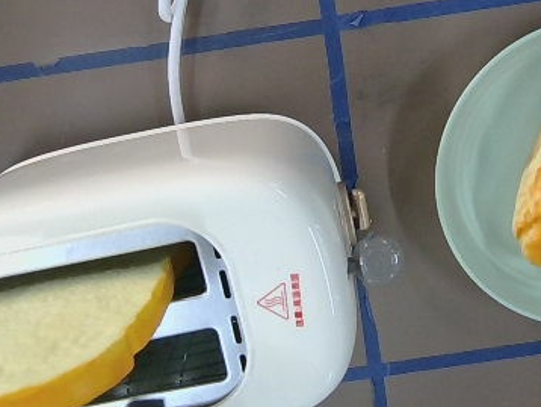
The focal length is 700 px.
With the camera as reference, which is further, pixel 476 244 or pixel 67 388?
pixel 476 244

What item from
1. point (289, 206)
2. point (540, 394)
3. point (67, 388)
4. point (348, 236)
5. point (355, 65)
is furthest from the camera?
point (540, 394)

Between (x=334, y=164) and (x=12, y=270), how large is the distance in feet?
0.664

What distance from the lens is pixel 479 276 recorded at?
17.45 inches

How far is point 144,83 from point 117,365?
232 mm

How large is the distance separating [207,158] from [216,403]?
11.2 centimetres

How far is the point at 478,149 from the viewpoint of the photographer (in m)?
0.442

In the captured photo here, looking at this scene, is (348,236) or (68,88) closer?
(348,236)

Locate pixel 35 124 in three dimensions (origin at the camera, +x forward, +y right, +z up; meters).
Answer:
(0.463, -0.151, 0.051)

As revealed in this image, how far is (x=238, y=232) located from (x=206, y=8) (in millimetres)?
192

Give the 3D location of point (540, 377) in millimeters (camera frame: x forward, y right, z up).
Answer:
(486, 189, -122)

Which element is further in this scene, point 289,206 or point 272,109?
point 272,109

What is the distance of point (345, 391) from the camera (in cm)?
49.8

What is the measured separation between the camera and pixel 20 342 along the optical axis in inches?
10.89

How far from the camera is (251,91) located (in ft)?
1.470

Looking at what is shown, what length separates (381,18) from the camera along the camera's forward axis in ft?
1.416

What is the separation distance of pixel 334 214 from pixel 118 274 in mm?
103

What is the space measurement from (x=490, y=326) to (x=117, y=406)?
0.264m

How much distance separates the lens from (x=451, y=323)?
0.480 meters

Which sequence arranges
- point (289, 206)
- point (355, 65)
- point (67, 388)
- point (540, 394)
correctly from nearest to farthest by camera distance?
point (67, 388), point (289, 206), point (355, 65), point (540, 394)

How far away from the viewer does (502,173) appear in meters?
0.447

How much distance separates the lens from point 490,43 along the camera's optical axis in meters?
0.431

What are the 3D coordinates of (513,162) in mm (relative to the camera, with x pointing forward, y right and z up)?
(445, 158, 26)
